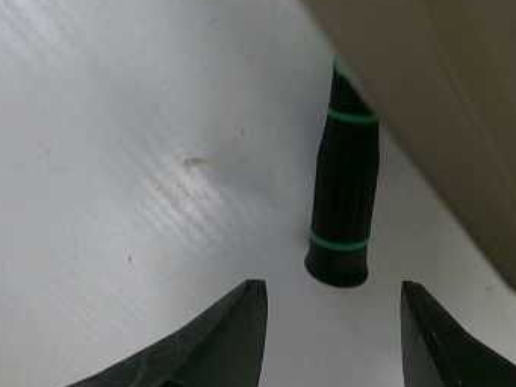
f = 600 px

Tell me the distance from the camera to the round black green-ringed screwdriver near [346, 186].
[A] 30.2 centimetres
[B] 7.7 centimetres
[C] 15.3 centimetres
[C]
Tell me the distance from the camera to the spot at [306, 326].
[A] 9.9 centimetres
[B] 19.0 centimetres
[B]
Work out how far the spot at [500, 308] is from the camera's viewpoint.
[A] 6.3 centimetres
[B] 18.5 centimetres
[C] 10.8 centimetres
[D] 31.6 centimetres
[B]
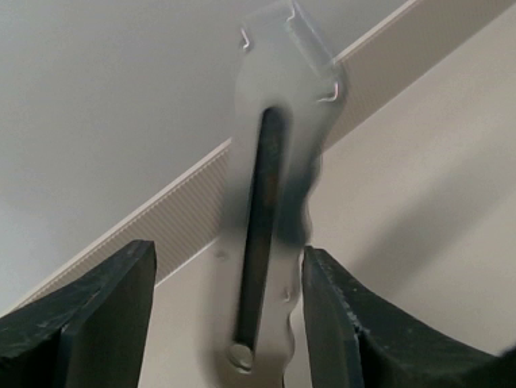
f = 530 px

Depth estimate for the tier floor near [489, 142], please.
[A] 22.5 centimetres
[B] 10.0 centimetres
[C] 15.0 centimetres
[A]
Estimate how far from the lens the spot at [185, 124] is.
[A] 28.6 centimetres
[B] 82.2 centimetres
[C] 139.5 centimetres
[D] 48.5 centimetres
[A]
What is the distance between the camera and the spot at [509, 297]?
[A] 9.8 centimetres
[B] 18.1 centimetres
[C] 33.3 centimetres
[B]
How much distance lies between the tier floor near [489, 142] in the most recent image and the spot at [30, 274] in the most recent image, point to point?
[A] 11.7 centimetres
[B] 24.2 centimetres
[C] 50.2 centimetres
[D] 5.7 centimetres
[B]
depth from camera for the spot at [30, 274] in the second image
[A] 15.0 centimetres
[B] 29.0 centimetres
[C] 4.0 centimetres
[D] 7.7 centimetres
[B]
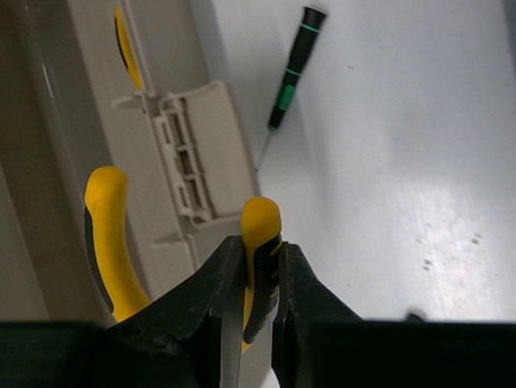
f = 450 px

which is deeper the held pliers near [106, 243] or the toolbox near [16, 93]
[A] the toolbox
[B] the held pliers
[A]
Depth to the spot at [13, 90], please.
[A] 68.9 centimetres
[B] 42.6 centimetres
[B]
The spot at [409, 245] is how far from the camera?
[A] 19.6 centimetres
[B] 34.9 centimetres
[B]
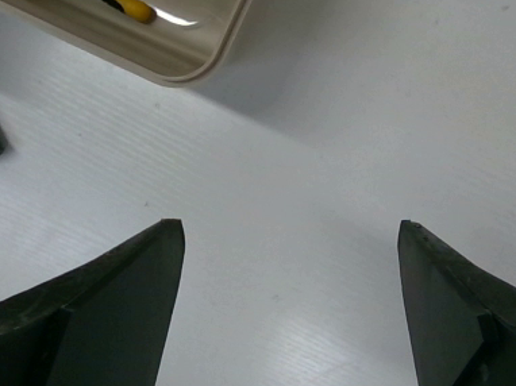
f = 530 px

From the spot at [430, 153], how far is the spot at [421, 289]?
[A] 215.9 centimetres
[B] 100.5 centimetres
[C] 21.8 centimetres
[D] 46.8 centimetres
[C]
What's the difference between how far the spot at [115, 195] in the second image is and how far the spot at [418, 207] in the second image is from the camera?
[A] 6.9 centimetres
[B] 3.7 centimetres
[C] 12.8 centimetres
[A]
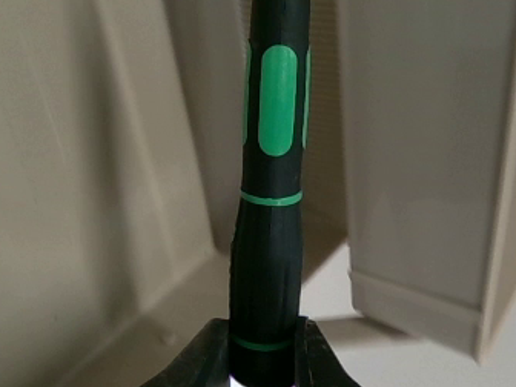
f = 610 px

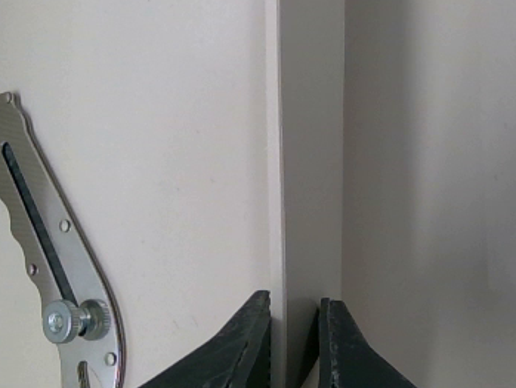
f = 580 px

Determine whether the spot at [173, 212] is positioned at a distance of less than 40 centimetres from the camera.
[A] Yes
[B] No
[A]
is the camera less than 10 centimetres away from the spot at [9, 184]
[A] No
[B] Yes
[A]
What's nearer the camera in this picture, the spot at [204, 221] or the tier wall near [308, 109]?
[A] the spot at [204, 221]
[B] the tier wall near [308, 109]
[B]
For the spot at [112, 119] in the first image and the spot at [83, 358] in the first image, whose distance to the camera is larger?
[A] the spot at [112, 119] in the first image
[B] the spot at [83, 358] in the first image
[B]
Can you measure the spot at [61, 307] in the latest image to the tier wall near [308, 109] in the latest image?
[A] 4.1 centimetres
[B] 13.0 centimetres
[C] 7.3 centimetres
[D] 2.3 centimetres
[B]
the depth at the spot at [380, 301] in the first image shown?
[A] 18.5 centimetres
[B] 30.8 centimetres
[A]
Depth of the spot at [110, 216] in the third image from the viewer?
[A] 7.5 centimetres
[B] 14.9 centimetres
[B]
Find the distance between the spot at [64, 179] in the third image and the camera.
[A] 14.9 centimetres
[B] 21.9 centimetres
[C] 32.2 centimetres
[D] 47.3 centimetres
[D]
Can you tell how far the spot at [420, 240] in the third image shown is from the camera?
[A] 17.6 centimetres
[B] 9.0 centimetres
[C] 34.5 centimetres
[C]
